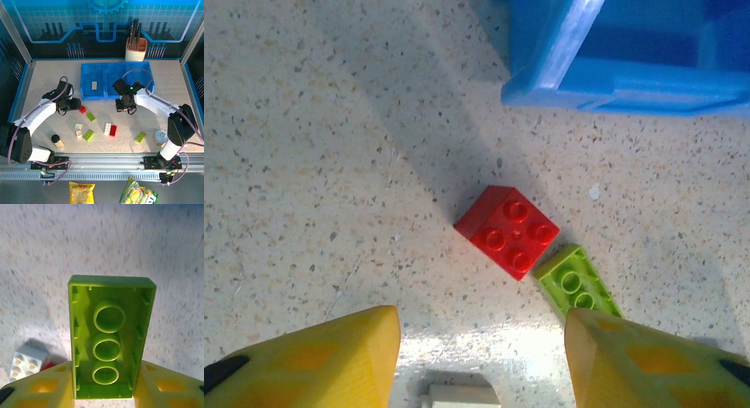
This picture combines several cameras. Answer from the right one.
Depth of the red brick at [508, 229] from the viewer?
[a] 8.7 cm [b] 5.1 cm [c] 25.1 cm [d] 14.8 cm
d
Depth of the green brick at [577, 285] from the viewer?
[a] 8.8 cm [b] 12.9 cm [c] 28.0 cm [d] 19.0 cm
d
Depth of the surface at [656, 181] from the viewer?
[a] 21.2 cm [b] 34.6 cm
a
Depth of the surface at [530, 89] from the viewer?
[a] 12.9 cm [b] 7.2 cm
a
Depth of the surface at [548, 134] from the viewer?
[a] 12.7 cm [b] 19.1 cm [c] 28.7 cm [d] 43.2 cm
b
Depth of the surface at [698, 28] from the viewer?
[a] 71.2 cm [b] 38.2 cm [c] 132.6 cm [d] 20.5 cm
d
